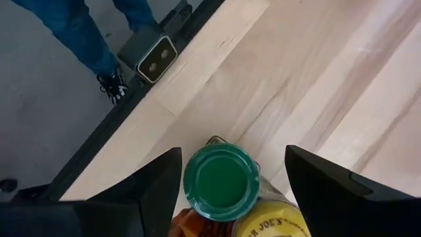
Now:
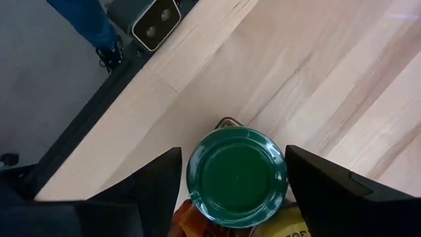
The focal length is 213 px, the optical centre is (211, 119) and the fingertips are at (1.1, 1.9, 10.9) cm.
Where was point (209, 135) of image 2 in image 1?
[200, 149]
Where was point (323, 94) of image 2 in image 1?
[300, 113]
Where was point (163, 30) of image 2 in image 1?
[162, 65]
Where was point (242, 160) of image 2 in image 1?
[225, 168]
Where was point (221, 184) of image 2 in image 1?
[210, 186]
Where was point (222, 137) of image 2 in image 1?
[209, 150]
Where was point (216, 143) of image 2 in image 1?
[205, 155]
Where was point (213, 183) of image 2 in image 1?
[204, 185]
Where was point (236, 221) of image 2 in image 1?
[223, 215]
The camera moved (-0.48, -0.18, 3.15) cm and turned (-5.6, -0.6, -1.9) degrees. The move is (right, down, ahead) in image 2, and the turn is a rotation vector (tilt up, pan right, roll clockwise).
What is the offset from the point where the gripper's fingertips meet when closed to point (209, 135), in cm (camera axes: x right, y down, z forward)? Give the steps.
Match in image 1: (200, 149)
Lens distortion: small
Without the rotation = (200, 149) rotated by (5.6, 0.6, 1.9) degrees = (202, 128)
Shift in x = 202 − 209 = -7 px, too small to triangulate
Estimated depth ≈ 9.2 cm
Right of the camera = (x − centre x) × depth ÷ focal length = (209 − 211) × 9.2 ÷ 213 = -0.1 cm
Down from the camera = (y − centre y) × depth ÷ focal length = (135 − 119) × 9.2 ÷ 213 = 0.7 cm
Offset = (right, down, depth) − fingertips = (-0.1, 0.7, 9.2) − (1.1, 1.9, 10.9) = (-1.2, -1.2, -1.7) cm
If I closed now, would that point be between the fingertips? maybe
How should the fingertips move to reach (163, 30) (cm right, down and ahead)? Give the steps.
Match in image 1: (162, 65)
Lens distortion: small
Without the rotation = (162, 65) rotated by (5.6, 0.6, 1.9) degrees = (165, 41)
Shift in y = 41 − 30 = 11 px
Pixels from centre = 41 − 119 = -78 px
Depth = (focal length × move down − pixels from centre × move ahead) ÷ shift = (213 × (-0.18) − (-78) × 3.15) ÷ 11 = (-38.34 − (-245.7)) ÷ 11 = 207.36 ÷ 11 = 18.9 cm
Right of the camera = (x − centre x) × depth ÷ focal length = (163 − 211) × 18.9 ÷ 213 = -4.3 cm
Down from the camera = (y − centre y) × depth ÷ focal length = (30 − 119) × 18.9 ÷ 213 = -7.9 cm
Offset = (right, down, depth) − fingertips = (-4.3, -7.9, 18.9) − (1.1, 1.9, 10.9) = (-5.4, -9.8, 8.0) cm
If I closed now, would that point be between the fingertips? no
